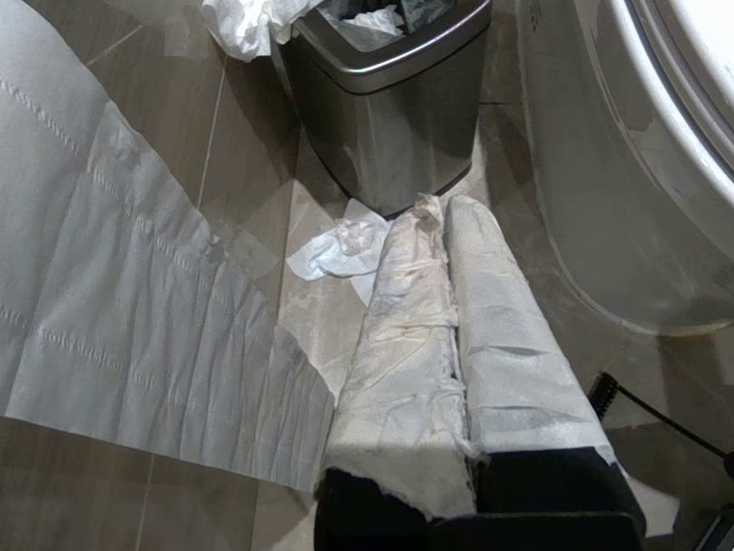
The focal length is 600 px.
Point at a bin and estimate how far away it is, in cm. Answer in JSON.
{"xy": [385, 86], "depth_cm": 52.9}
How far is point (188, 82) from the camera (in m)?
0.47
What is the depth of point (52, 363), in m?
0.17
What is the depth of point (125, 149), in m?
0.20
